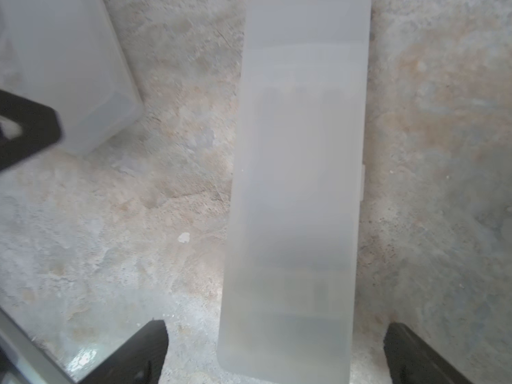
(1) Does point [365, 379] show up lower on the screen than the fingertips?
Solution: Yes.
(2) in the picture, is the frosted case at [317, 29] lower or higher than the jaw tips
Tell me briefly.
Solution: In the picture, the frosted case at [317, 29] appears higher than the jaw tips.
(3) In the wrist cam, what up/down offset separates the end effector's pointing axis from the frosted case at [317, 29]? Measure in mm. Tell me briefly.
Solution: Jog 108 millimetres up.
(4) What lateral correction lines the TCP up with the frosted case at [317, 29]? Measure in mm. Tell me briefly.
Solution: Should be 21 millimetres right.
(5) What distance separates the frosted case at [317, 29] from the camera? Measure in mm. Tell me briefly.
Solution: About 126 millimetres.
